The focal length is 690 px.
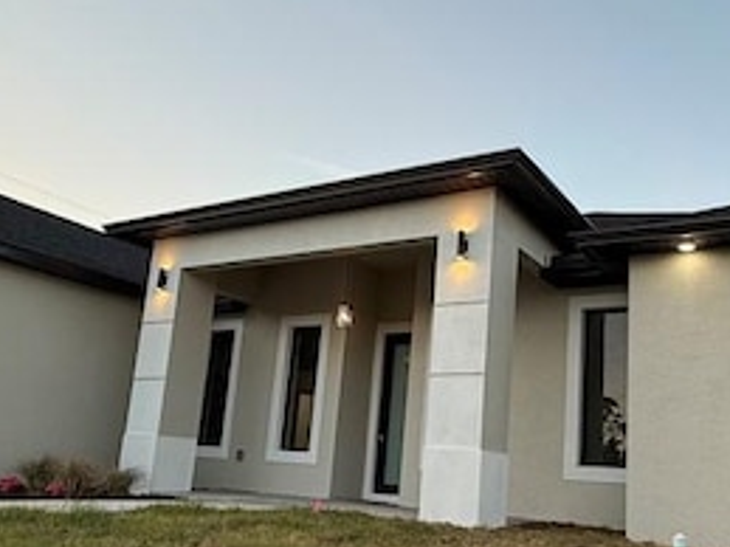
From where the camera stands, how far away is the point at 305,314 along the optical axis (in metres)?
10.8

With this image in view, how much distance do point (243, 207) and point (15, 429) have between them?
14.6 feet

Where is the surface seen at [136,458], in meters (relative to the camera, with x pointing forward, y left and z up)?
(9.09, 2.82, -2.43)

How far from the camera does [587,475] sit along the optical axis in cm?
765

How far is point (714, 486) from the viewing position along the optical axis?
6.17 m

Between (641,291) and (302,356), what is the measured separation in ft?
17.8

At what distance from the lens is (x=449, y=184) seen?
7.37 metres

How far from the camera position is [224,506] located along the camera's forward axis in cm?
753

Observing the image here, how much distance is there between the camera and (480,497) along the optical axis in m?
6.55

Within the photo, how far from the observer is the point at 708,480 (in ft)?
20.3

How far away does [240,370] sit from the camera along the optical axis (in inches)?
438

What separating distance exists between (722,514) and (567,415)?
7.14 ft

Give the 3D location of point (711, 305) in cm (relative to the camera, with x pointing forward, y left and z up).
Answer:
(660, -354, -36)

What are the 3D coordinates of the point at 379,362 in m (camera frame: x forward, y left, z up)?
(10.28, -0.30, -1.39)

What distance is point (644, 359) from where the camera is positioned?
6.82 meters

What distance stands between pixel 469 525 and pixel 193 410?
14.7 feet
